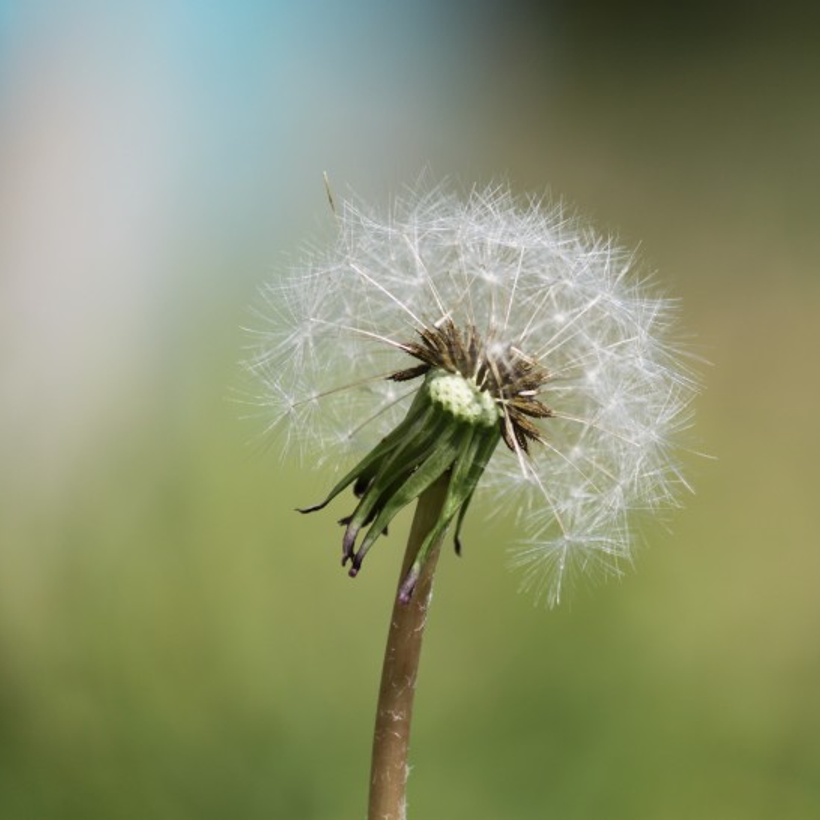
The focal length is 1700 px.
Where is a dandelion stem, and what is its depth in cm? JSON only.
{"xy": [403, 666], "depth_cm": 15.3}
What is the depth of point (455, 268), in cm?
17.9
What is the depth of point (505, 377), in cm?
15.5
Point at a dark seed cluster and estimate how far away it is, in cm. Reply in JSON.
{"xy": [485, 376], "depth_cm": 15.4}
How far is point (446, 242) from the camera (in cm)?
18.1
